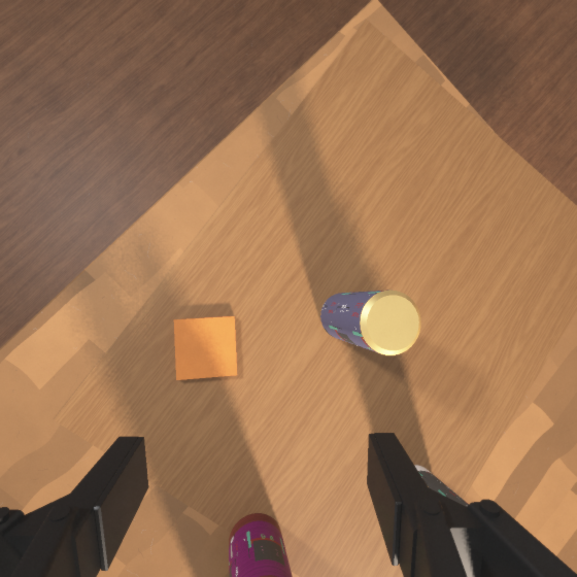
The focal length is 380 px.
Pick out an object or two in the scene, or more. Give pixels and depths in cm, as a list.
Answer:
- tile [205,347]: 40.0 cm
- can [373,319]: 30.0 cm

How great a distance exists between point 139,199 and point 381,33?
87.5cm

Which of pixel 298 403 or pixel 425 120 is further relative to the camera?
pixel 425 120

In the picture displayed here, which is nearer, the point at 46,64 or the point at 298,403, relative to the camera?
the point at 298,403

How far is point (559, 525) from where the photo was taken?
1.561 feet

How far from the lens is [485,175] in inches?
18.57

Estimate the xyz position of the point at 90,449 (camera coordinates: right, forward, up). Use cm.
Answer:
(-20.4, 38.5, -16.5)

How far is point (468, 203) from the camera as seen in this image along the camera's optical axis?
466 millimetres

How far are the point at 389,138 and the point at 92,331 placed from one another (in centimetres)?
40.0

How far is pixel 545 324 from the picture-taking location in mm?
480

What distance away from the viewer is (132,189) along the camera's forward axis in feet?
3.683

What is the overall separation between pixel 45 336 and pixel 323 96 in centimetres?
40.0

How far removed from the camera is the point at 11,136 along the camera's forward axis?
107.1 cm

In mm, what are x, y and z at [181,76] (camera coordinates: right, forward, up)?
(-329, 1157, 652)

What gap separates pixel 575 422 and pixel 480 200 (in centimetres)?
31.2

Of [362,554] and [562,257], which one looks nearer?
[362,554]

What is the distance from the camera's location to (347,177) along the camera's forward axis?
441 millimetres

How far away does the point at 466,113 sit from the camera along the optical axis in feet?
1.541
